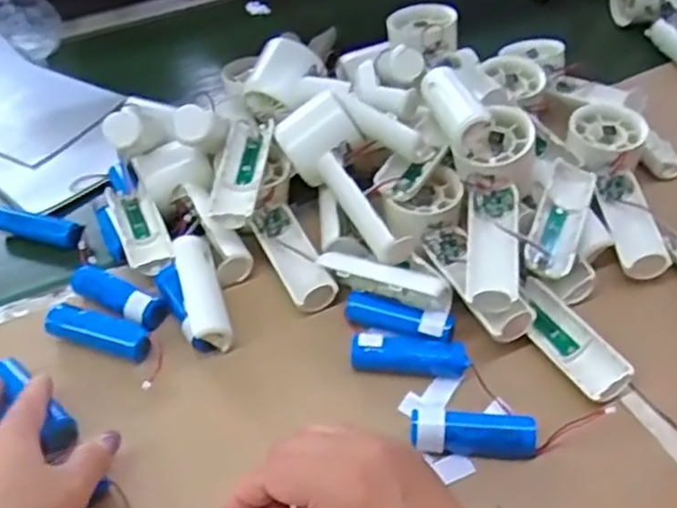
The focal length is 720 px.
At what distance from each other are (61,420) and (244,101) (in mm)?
295

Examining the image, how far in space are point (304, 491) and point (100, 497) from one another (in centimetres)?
16.4

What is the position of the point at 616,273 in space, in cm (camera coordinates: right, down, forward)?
(19.7, 1.4, 50.8)

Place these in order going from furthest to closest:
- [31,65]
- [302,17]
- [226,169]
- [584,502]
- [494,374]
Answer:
[302,17] > [31,65] > [226,169] > [494,374] > [584,502]

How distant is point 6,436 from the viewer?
0.370 m

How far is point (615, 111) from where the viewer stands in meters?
0.574

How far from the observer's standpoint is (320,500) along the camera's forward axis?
0.306 metres

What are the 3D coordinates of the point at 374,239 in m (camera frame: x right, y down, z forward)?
(0.025, -0.010, 0.491)

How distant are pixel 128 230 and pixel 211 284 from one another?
3.55 inches

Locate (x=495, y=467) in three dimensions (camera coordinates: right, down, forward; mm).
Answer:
(92, 125, 421)

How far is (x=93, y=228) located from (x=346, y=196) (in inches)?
8.70

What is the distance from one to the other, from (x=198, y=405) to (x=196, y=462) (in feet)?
0.125

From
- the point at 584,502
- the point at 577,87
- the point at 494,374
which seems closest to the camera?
the point at 584,502

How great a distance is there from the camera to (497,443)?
1.371 ft

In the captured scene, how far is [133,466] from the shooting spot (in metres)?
0.424

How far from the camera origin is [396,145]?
0.499 m

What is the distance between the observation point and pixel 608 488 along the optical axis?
403 millimetres

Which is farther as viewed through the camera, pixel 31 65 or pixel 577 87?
pixel 31 65

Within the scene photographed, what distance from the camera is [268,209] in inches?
21.68

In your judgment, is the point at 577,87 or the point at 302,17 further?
the point at 302,17

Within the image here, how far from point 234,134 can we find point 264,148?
0.101 ft

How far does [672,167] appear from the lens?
57.7 cm

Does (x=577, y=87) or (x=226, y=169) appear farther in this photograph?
(x=577, y=87)
